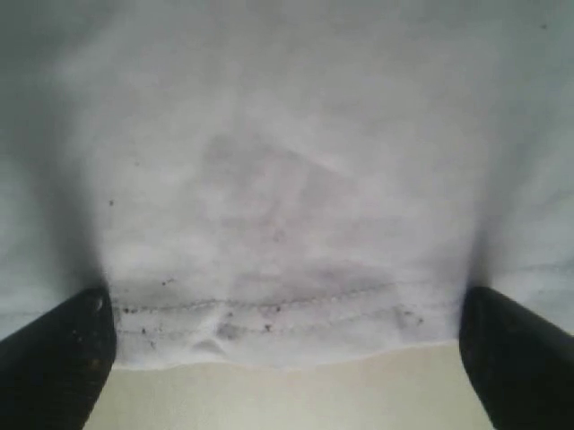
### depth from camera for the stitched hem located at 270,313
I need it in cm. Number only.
12.0

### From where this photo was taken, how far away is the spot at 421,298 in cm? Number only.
12.3

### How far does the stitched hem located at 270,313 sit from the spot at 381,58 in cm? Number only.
7.1

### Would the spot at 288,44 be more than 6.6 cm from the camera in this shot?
yep

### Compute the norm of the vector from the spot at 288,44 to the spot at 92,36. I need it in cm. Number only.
4.4

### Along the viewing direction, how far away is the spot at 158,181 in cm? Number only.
11.0

